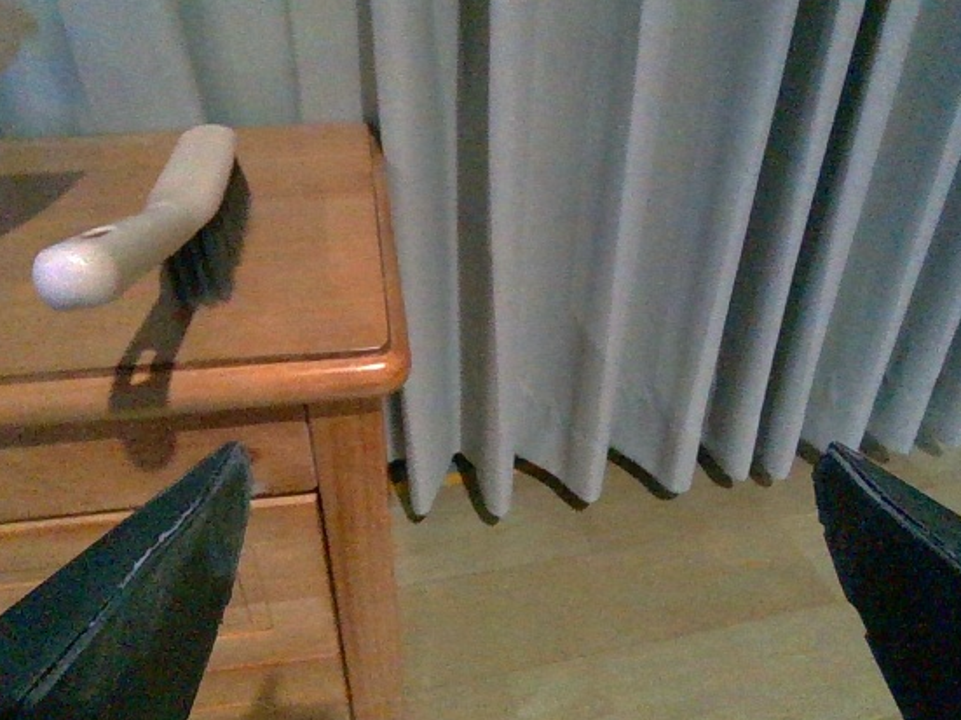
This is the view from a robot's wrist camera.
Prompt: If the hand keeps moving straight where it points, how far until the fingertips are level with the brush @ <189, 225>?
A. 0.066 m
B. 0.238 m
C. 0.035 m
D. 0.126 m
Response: B. 0.238 m

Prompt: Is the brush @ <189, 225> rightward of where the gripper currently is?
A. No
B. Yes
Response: A. No

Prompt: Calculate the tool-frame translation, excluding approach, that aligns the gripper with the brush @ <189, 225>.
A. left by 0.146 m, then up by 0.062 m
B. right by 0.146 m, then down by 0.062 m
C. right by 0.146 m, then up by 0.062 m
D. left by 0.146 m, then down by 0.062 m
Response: D. left by 0.146 m, then down by 0.062 m

